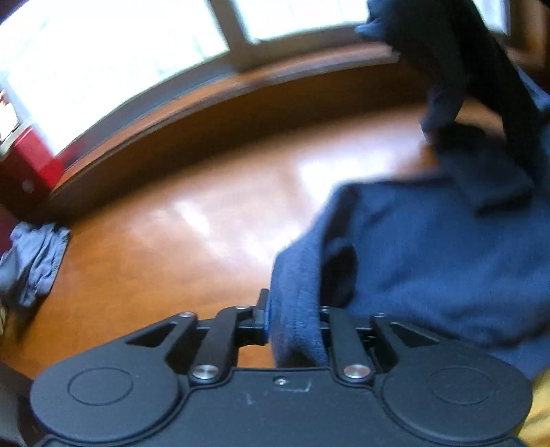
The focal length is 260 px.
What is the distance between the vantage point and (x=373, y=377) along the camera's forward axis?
57 mm

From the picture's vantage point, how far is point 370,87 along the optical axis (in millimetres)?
389

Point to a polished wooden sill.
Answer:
(213, 93)

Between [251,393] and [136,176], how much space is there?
1.909 ft

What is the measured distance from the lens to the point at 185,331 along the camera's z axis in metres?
0.082

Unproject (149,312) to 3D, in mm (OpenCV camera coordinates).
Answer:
(-179, 104, 304)

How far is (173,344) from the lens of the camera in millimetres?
71

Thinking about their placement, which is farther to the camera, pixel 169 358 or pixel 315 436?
pixel 169 358

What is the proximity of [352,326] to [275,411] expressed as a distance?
5.0 centimetres

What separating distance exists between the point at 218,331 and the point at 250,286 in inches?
8.20

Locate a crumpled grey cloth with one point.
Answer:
(31, 261)

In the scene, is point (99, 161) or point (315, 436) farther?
point (99, 161)

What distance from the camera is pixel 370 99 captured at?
0.405 metres

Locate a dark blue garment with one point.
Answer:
[447,248]

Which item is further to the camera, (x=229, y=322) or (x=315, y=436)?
(x=229, y=322)

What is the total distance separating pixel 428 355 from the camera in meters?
0.062

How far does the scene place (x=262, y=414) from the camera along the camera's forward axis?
46 mm

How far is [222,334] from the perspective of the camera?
3.23 inches

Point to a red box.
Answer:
(38, 162)

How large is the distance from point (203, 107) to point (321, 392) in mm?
481

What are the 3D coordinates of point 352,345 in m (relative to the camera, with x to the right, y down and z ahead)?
(0.023, 0.034, 0.074)
